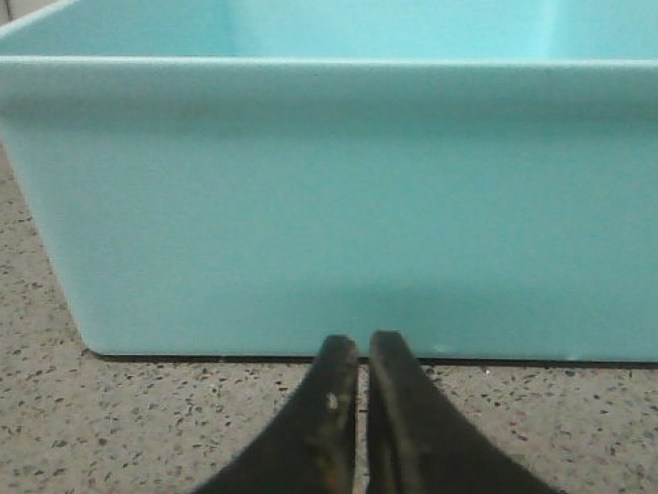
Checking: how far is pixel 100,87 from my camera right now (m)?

0.161

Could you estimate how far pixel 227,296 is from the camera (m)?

0.199

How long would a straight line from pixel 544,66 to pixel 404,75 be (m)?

0.034

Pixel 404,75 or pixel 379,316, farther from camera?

pixel 379,316

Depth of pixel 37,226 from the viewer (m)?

0.188

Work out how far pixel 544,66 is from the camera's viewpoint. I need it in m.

0.152

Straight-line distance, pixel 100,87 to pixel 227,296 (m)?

0.071

